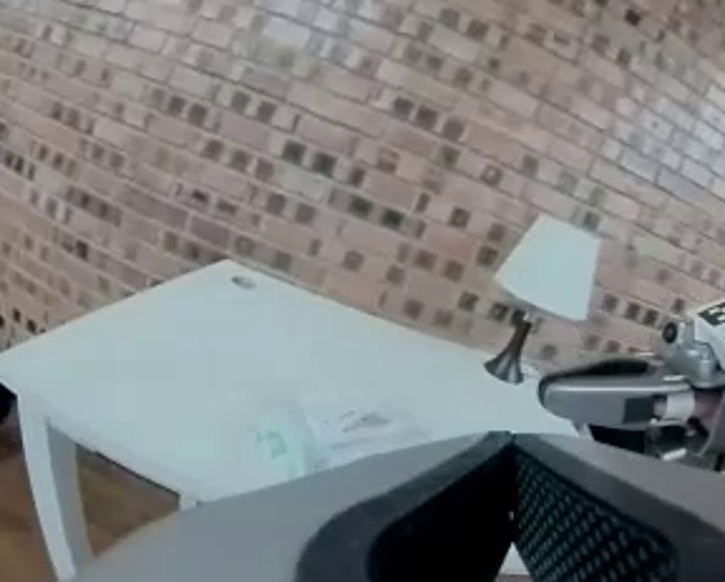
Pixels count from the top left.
the spot at pixel (718, 230) distance from lens (inches):
28.1
measured depth of the spot at pixel (492, 396) (inches):
26.8
the spot at pixel (190, 434) z-depth (inches):
16.0
the spot at pixel (318, 265) range from camera (inches):
35.1
